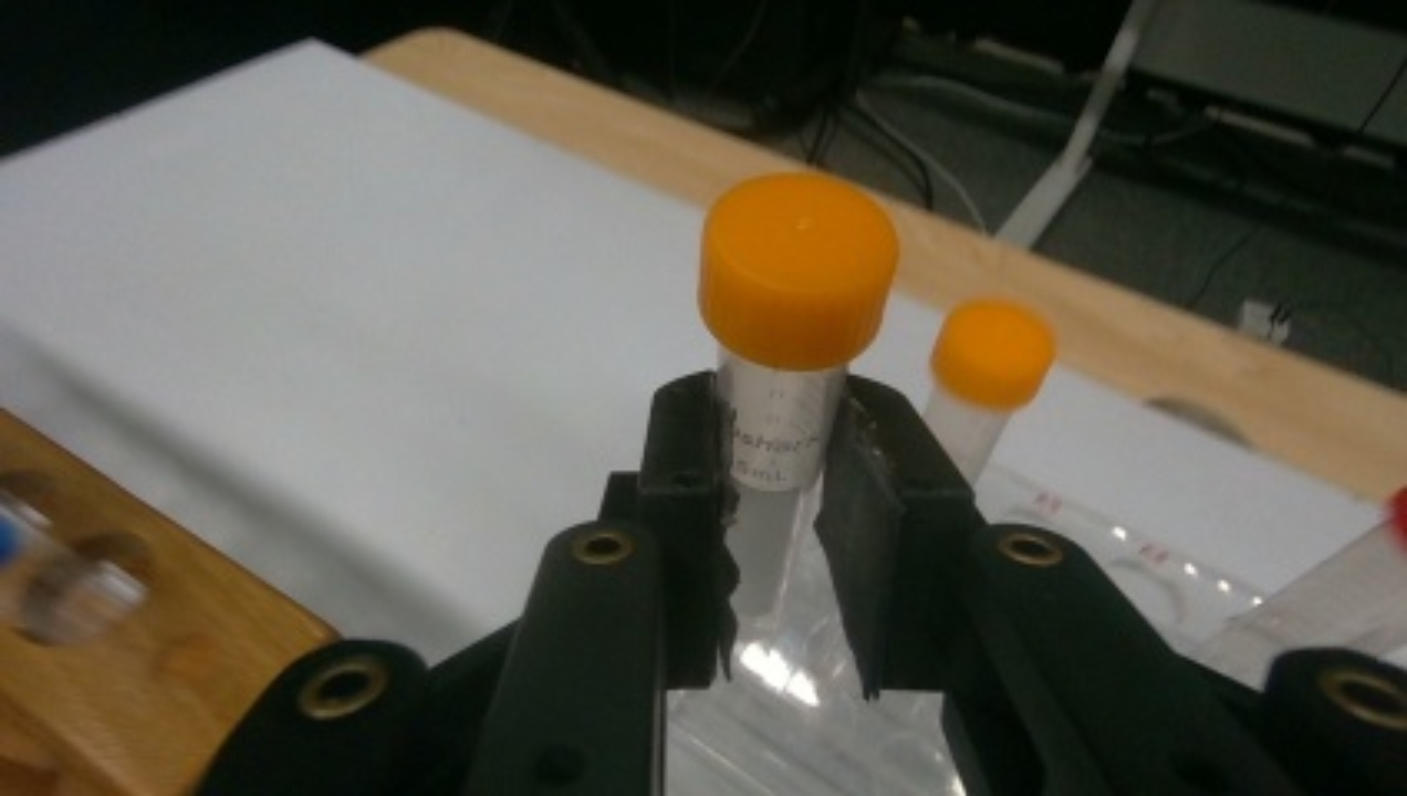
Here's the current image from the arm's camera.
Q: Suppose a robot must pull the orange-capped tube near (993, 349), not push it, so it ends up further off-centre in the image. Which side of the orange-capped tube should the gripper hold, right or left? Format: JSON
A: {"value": "right"}
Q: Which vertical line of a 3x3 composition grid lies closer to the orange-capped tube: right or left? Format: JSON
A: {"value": "right"}
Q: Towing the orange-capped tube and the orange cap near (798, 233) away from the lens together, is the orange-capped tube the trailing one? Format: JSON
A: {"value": "no"}
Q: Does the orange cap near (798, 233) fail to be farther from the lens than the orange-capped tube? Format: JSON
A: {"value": "yes"}
